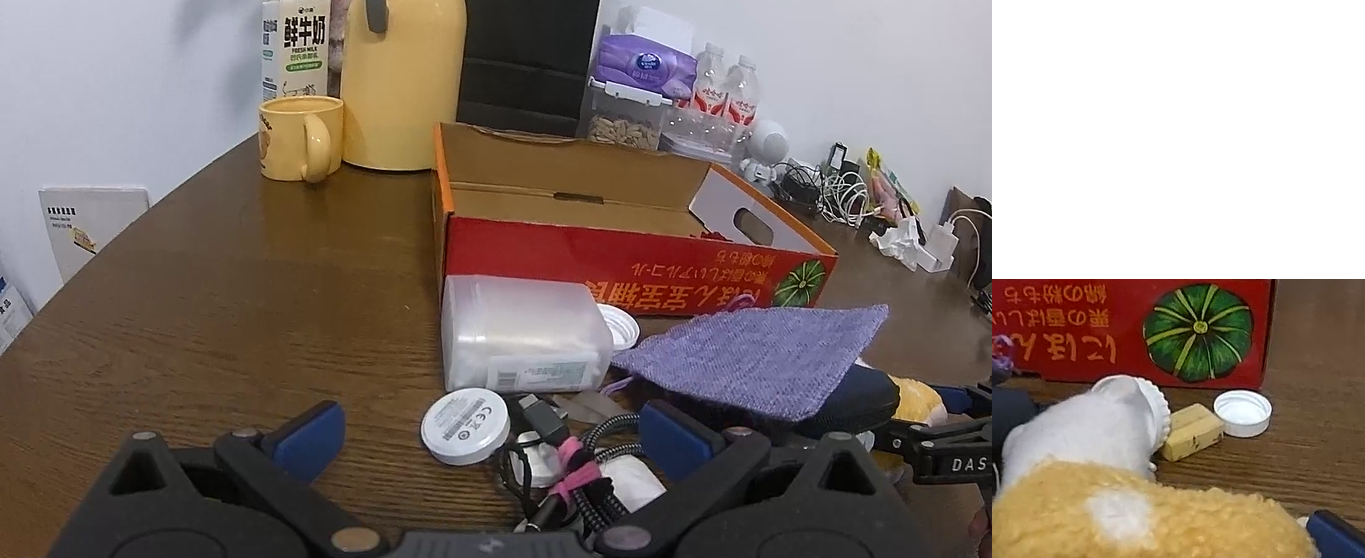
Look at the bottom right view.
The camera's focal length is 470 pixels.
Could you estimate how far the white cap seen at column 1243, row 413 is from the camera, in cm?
Roughly 23.4 cm.
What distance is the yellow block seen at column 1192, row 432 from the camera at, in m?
Depth: 0.221 m.
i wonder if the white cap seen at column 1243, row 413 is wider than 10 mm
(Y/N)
Y
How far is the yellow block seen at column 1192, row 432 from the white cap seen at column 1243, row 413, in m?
0.031 m or so.
